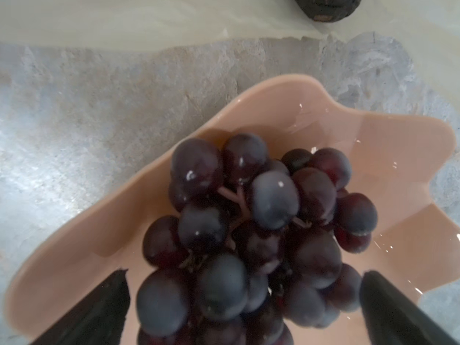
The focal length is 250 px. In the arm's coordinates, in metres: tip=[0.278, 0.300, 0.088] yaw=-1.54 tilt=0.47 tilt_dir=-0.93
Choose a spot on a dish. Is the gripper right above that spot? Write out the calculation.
Dish: at (408, 159)
Going straight down, the gripper lands at: (250, 284)
Gap right in the image ≈ 0.106 m
Gap up in the image ≈ 0.033 m
Image right, in the arm's axes = (cos(yaw), sin(yaw)) = (cos(-1.54), sin(-1.54)) = (0.031, -1.000)
Image up, in the arm's axes = (-sin(yaw), cos(yaw)) = (1.000, 0.031)
Move = gap right · image right + gap up · image up = 0.106 · (0.031, -1.000) + 0.033 · (1.000, 0.031) = (0.036, -0.105) m
Goal = tip + move = (0.278, 0.300) + (0.036, -0.105) = (0.314, 0.195) m
Distance to move = √(0.036² + (-0.105)²) = 0.111 m
Lined up (within 0.02 m)? 0.111 ≥ 0.02, so no
